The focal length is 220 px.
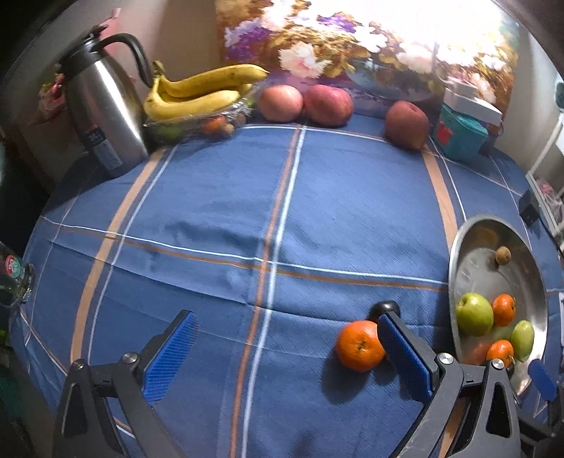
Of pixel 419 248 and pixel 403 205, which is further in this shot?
pixel 403 205

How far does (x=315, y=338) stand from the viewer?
167 millimetres

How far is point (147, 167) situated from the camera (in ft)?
0.93

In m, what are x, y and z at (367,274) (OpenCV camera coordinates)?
(0.076, 0.025, 0.190)

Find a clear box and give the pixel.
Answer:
[197, 126]

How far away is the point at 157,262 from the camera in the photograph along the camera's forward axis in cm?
20.3

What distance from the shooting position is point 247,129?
30.3 centimetres

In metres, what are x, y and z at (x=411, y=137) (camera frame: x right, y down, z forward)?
(0.188, -0.164, 0.251)

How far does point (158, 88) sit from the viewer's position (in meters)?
0.25

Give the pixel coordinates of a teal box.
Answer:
(461, 135)

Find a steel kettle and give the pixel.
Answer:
(102, 112)

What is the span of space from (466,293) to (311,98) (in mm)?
337

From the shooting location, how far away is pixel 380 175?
247 millimetres

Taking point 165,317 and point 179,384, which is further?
point 165,317

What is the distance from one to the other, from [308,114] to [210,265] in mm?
271

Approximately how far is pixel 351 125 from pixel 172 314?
367mm

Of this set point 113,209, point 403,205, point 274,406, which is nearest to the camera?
point 274,406

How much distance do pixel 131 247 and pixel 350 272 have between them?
249mm

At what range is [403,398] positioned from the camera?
0.13 meters

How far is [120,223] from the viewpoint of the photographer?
232mm
